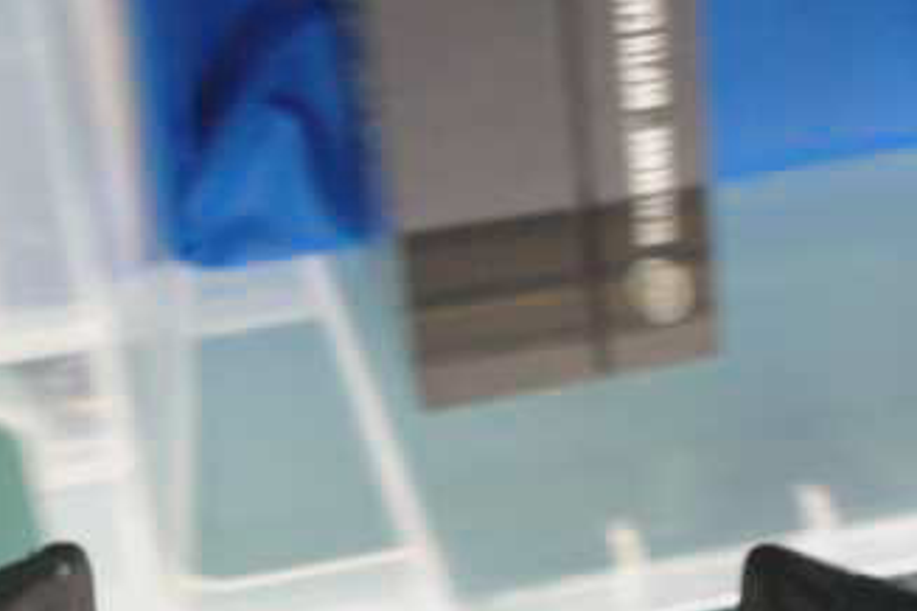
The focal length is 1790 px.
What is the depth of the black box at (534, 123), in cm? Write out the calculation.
Physical size ≈ 5.4 cm
Edge pixels: (370, 131), (698, 116)
Apparent size = √((698 - 370)² + (131 - 116)²) = 328 px
Distance from the camera = focal length · physical size / apparent size = 1790 · 5.4 / 328 = 29.5 cm
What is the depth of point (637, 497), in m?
0.291
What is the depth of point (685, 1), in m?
0.283
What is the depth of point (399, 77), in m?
0.282
